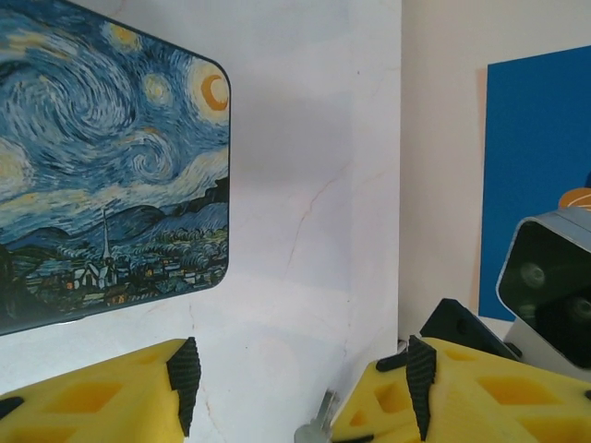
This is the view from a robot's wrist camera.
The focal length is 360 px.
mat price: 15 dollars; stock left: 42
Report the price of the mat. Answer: 15 dollars
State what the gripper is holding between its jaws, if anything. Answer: The gripper isn't holding anything; its jaws are open.
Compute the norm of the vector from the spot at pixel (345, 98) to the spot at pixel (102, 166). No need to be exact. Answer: About 15 in.
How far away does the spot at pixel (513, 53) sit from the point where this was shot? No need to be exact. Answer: 22 in.
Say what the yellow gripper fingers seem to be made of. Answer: They seem to be made of yellow plastic, with dark tips.
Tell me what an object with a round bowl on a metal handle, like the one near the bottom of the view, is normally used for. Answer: It looks like a spoon, which is normally used for eating, stirring or scooping food.
